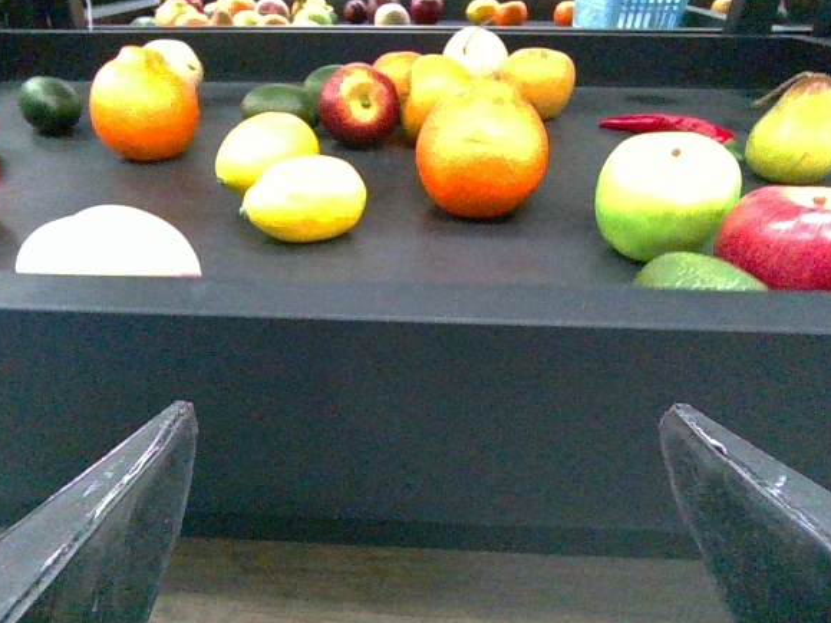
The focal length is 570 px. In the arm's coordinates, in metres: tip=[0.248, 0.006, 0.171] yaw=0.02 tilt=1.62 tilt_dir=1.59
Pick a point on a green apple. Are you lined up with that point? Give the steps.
Green apple: pixel (669, 185)
Spot straight below the gripper: below the image
Offset right in the image ~ 0.154 m
Offset up in the image ~ 0.231 m
Image right, in the arm's axes = (cos(yaw), sin(yaw)) = (cos(0.02), sin(0.02)) = (1.000, 0.020)
Image up, in the arm's axes = (-sin(yaw), cos(yaw)) = (-0.020, 1.000)
Move = offset right * image right + offset up * image up = 0.154 * (1.000, 0.020) + 0.231 * (-0.020, 1.000) = (0.149, 0.234) m
Target = tip + move = (0.248, 0.006) + (0.149, 0.234) = (0.397, 0.240) m
Length of the move = sqrt(0.149**2 + 0.234**2) = 0.277 m
Lined up (within 0.02 m)? 0.277 >= 0.02, so no
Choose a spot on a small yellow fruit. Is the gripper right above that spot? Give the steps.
Small yellow fruit: pixel (309, 197)
Spot straight below the gripper: below the image
Offset right in the image ~ -0.054 m
Offset up in the image ~ 0.275 m
Image right, in the arm's axes = (cos(yaw), sin(yaw)) = (cos(0.02), sin(0.02)) = (1.000, 0.020)
Image up, in the arm's axes = (-sin(yaw), cos(yaw)) = (-0.020, 1.000)
Move = offset right * image right + offset up * image up = -0.054 * (1.000, 0.020) + 0.275 * (-0.020, 1.000) = (-0.059, 0.274) m
Target = tip + move = (0.248, 0.006) + (-0.059, 0.274) = (0.189, 0.280) m
Length of the move = sqrt((-0.059)**2 + 0.274**2) = 0.280 m
Lined up (within 0.02 m)? 0.280 >= 0.02, so no
